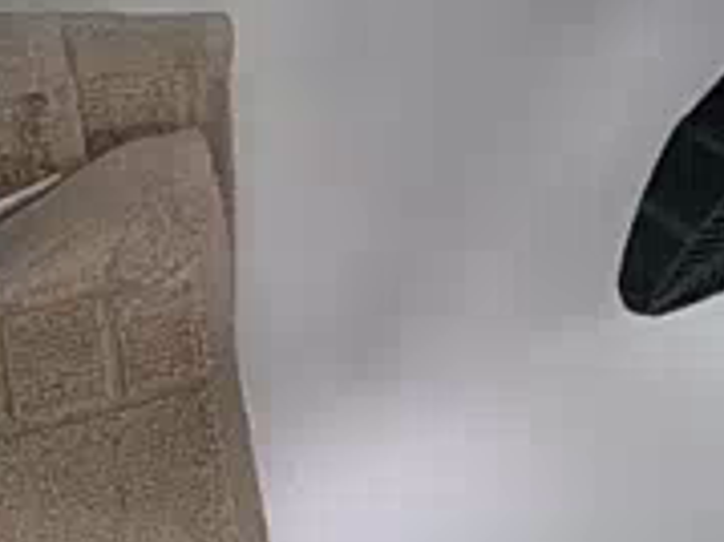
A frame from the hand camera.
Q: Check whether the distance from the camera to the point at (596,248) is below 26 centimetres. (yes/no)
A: No
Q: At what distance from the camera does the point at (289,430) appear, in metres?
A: 0.314 metres
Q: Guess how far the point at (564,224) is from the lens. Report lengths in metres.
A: 0.376 metres
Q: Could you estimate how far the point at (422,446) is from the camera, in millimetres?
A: 355 millimetres
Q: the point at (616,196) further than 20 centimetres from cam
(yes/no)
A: Yes
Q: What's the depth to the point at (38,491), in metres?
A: 0.226 metres
